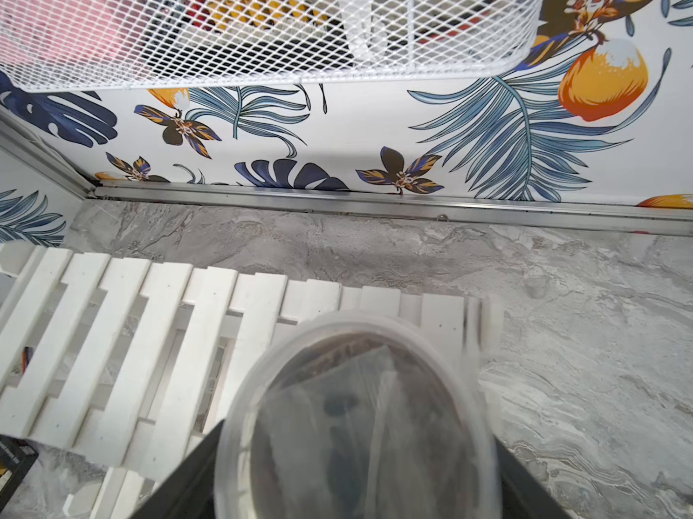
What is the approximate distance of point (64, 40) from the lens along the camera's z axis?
8.37 inches

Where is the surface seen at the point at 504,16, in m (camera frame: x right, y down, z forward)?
(0.082, -0.118, 0.161)

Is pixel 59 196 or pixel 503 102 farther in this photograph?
pixel 59 196

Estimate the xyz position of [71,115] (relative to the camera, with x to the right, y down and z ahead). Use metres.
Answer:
(-0.434, -0.213, 0.502)

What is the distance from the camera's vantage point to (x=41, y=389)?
17.5 centimetres

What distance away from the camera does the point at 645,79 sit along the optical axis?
30.2cm

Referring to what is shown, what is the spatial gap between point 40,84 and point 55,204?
0.51 meters

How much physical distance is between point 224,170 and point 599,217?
59.9cm

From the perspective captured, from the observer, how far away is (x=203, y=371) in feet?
0.54

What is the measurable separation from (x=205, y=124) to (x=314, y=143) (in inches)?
6.51

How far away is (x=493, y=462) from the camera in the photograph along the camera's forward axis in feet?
0.24

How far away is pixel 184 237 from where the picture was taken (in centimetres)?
55.4

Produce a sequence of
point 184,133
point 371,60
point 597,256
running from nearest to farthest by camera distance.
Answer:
1. point 371,60
2. point 597,256
3. point 184,133

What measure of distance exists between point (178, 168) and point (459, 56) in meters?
0.55

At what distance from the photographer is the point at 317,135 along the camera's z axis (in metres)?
0.45

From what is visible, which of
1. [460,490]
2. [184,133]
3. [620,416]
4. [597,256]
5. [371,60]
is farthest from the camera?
[184,133]

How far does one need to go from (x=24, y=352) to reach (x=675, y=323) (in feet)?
2.02

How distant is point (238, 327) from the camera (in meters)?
0.18

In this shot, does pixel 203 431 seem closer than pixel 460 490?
No

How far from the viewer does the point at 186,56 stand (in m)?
0.20

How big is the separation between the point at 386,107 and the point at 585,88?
20.9 centimetres

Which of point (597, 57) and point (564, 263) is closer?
point (597, 57)

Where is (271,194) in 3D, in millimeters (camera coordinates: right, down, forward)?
(-134, -109, 564)
